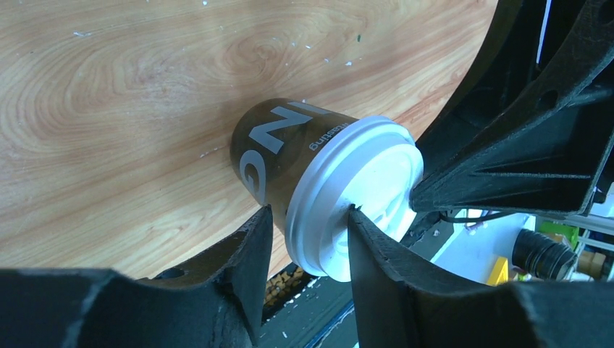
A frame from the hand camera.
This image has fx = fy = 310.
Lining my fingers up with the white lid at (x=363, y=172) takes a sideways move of 1.0 inches right.
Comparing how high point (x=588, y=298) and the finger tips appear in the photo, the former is lower.
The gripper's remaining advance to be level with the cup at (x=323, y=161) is 0.5 inches.
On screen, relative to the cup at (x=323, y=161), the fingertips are lower.
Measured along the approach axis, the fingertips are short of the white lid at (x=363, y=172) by 0.4 inches.
